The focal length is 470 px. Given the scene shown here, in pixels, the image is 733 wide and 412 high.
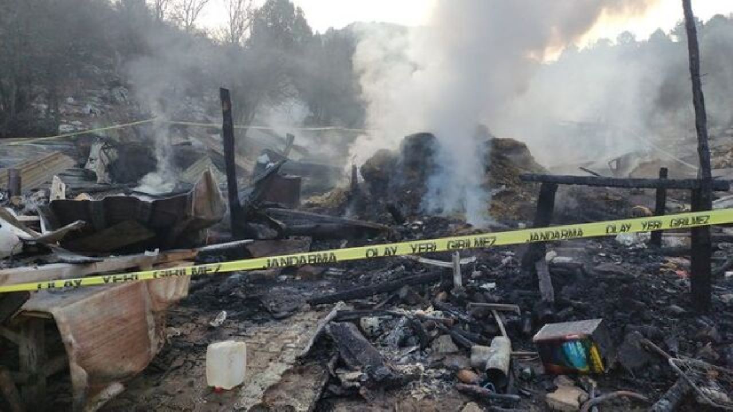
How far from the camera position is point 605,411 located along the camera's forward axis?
3559mm

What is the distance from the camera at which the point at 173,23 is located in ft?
91.9

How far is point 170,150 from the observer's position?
56.3 feet

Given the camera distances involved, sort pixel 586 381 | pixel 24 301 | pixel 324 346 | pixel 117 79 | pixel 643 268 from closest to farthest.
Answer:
1. pixel 24 301
2. pixel 586 381
3. pixel 324 346
4. pixel 643 268
5. pixel 117 79

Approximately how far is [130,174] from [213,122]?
10.4m

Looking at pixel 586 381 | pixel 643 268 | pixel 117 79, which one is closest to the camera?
pixel 586 381

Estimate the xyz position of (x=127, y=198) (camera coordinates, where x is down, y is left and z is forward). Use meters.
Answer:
(-0.06, 2.16, 4.27)

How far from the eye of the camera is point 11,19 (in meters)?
16.7

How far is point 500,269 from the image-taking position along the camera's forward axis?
639 cm

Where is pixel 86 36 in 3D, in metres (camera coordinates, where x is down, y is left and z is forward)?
(-7.70, 12.72, 21.44)

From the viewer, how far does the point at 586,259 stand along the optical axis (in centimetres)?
686

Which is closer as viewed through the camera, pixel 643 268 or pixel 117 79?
pixel 643 268

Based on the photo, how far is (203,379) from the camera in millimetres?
4207

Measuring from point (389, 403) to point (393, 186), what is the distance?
26.0 feet

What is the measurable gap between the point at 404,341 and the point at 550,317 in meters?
1.46

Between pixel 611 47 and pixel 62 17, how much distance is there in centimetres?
2859

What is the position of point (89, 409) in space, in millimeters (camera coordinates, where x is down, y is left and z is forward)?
(1386, 1889, 3217)

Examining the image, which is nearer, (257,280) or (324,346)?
(324,346)

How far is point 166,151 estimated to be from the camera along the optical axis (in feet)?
55.8

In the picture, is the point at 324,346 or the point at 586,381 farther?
the point at 324,346

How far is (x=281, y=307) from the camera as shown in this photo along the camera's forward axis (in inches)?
238

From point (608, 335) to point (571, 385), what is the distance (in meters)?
0.58

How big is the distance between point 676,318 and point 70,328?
5.32 m
